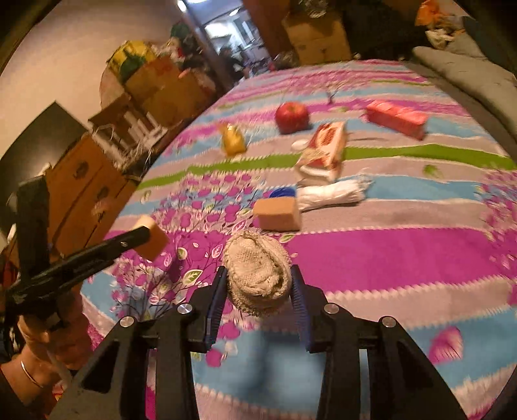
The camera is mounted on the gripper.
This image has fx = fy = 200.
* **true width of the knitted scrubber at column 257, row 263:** 3.7 cm.
